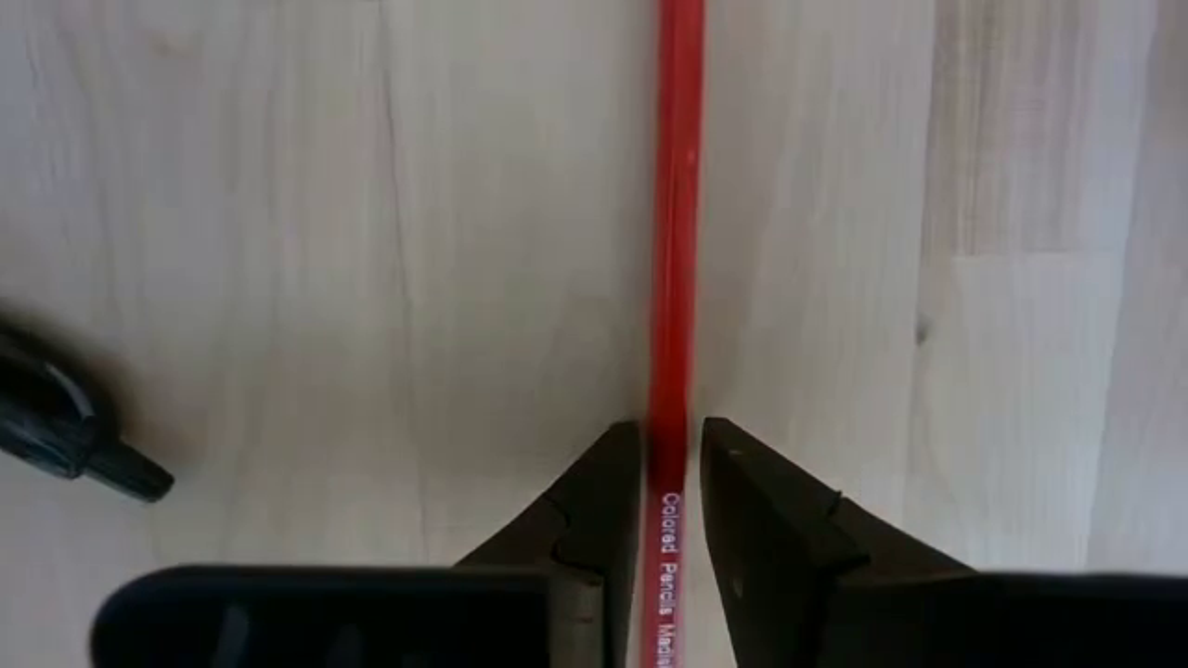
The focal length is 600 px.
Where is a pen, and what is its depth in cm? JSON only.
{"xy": [67, 427], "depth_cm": 8.7}
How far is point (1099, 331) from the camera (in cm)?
11.9
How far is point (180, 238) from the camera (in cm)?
8.7
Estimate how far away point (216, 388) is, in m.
0.09
